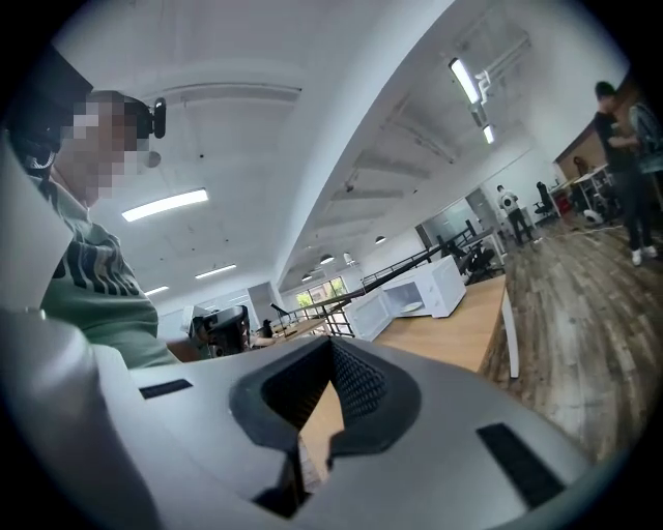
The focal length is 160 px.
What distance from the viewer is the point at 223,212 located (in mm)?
3189

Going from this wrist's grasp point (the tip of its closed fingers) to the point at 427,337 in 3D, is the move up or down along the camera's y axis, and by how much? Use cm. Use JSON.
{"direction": "down", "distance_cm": 28.1}

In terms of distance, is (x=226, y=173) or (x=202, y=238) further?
(x=202, y=238)

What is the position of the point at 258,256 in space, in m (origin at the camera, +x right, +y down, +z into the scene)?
(-2.832, -0.217, 5.647)

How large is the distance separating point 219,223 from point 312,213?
3009mm

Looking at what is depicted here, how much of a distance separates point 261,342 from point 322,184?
6.816ft

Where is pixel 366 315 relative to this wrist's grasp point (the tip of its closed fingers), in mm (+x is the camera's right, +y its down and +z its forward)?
(203, 261, 778)

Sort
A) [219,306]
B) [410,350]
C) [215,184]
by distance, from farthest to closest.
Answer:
[219,306]
[215,184]
[410,350]

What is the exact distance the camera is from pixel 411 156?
3620mm

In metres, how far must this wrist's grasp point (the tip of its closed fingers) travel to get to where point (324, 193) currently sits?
1.796

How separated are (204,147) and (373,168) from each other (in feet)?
12.208

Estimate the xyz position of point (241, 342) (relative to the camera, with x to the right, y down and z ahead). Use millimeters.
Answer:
(-200, 177, 295)

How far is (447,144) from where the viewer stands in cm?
322.1

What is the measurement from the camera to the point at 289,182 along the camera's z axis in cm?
238.0

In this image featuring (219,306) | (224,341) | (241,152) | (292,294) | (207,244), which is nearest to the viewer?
(224,341)

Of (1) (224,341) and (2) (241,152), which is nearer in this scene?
(1) (224,341)

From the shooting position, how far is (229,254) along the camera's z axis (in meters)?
5.017

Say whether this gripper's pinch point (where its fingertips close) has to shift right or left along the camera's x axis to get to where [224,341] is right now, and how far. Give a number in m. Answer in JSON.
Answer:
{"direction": "left", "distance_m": 0.228}

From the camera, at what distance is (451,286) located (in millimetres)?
710

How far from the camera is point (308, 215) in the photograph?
205.2 centimetres

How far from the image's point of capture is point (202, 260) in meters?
4.515

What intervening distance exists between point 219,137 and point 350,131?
6.631 ft

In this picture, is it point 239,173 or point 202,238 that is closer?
point 239,173

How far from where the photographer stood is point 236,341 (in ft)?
0.958

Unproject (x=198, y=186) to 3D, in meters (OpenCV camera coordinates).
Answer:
(-2.474, -1.384, 2.200)

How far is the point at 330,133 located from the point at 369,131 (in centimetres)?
40.9

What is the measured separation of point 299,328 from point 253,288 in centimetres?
393.7
